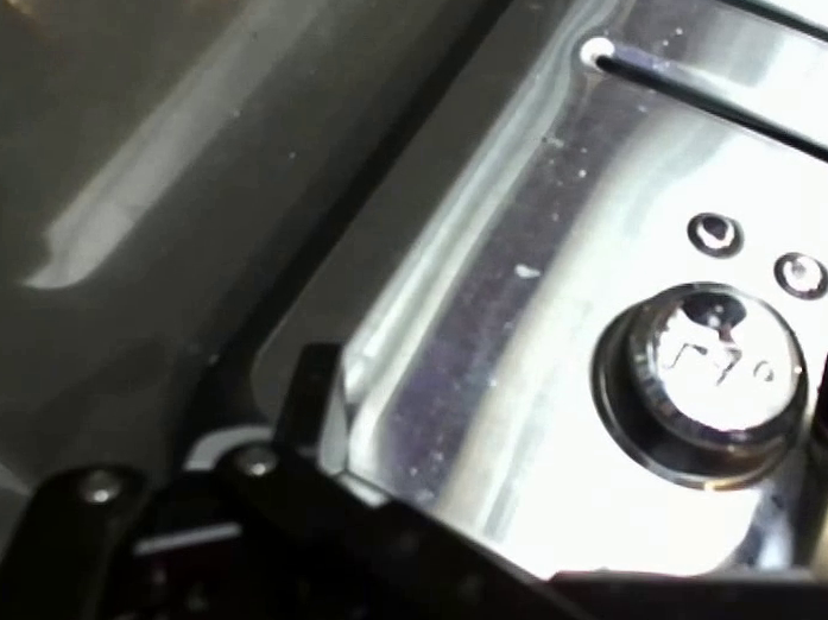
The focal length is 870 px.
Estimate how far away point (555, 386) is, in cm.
17.3
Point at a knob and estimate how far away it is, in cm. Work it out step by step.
Pixel: (697, 364)
Edges: (660, 295), (747, 480)
Apparent size = sqrt((747 - 660)**2 + (480 - 295)**2) = 204 px
Actual size ~ 3.9 cm
Distance from the camera = focal length * actual size / apparent size = 870 * 3.9 / 204 = 16.6 cm
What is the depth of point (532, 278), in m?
0.185
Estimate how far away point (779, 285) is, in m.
0.183
